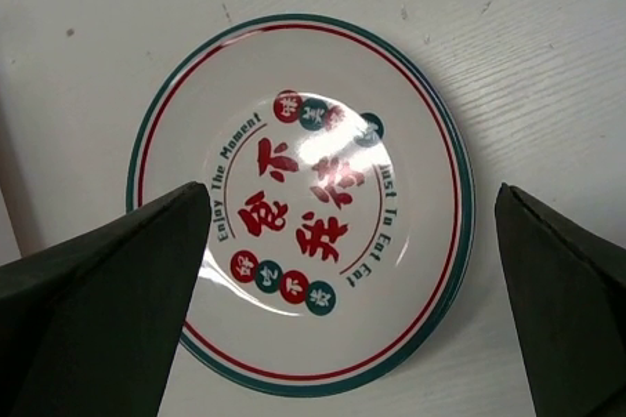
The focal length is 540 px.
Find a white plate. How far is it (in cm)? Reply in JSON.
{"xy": [321, 140], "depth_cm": 29.7}
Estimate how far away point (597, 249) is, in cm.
9.9
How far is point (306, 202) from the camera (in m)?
0.299
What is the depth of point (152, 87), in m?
0.355
